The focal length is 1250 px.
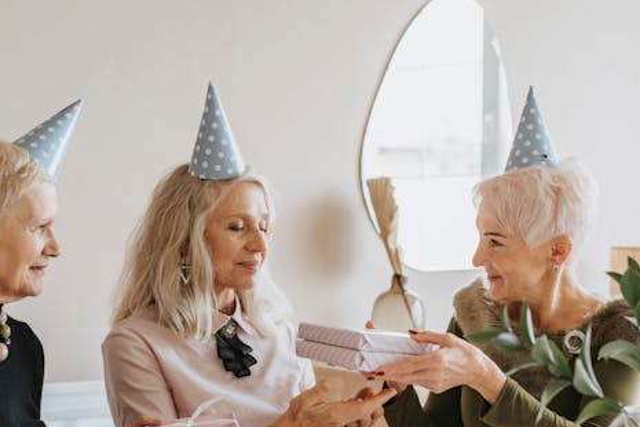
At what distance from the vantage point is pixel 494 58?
4221 millimetres

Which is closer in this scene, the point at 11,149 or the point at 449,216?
the point at 11,149

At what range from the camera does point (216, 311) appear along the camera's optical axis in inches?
97.9

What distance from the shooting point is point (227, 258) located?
8.19ft

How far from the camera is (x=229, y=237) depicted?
98.4 inches

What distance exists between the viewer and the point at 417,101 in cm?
401

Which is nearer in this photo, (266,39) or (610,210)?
(266,39)

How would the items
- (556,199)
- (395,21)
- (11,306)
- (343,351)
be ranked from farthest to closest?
(395,21) → (11,306) → (556,199) → (343,351)

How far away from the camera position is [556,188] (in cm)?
251

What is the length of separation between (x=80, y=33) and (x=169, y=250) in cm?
100

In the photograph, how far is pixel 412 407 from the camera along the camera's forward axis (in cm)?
248

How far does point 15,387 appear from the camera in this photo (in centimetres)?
216

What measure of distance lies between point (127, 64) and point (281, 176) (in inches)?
23.2

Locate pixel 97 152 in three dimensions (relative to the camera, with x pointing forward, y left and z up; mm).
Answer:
(3302, 584, 160)

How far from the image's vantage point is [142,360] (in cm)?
235

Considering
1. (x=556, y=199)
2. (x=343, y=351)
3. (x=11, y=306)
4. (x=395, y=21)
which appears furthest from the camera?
(x=395, y=21)

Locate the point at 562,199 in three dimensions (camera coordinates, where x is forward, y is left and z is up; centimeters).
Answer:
(251, -49, 3)

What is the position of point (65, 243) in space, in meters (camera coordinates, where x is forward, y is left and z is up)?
(3.24, 0.66, -0.08)

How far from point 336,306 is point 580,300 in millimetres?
1389

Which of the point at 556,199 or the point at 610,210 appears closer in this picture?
the point at 556,199

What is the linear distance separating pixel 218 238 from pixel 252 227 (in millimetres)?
77

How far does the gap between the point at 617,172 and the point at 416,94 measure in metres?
1.04

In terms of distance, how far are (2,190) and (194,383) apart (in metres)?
0.52
